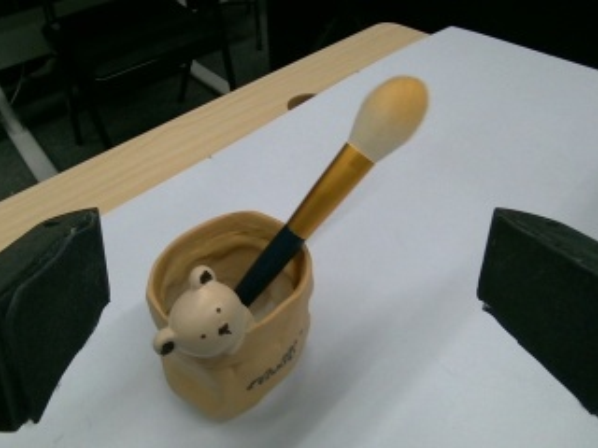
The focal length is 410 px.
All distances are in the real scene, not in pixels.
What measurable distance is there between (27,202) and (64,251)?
0.33 meters

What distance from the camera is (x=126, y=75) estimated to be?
0.96 metres

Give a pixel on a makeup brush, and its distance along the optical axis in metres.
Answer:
[331,182], 0.180 metres

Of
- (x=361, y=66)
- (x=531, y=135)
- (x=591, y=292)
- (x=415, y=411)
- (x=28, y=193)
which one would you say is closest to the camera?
(x=591, y=292)

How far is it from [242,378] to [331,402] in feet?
0.21

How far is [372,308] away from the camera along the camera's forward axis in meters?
0.26

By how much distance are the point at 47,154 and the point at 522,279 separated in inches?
62.29

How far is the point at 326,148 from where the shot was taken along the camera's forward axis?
1.209ft

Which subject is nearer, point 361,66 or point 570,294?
point 570,294

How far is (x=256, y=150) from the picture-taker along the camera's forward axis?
36.6cm

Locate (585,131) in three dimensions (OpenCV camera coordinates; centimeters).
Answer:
(26.5, -8.6, 39.7)

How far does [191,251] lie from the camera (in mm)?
204

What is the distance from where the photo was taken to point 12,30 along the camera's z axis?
1.19m

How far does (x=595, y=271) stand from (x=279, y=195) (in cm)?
26.8

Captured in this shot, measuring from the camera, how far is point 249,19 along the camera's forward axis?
209.5 centimetres

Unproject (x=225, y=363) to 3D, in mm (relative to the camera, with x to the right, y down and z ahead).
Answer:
(-31, 59, 169)

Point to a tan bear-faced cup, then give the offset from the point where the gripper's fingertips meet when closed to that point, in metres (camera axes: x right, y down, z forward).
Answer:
(234, 364), offset (-0.029, 0.059, 0.062)

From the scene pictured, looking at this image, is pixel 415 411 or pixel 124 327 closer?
pixel 415 411

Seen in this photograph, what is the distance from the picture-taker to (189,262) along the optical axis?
0.20m
